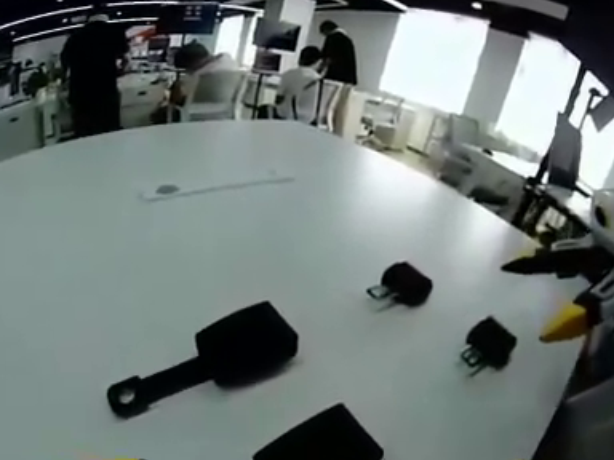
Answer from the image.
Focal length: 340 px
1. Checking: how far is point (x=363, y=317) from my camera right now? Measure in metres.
Approximately 0.334 m.
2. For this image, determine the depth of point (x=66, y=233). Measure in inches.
Approximately 14.5 in.
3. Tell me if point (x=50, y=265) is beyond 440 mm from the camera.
No.
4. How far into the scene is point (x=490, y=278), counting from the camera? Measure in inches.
Approximately 18.5 in.
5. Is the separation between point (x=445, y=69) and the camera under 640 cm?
Yes.
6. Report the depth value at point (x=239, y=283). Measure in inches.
Approximately 13.6 in.
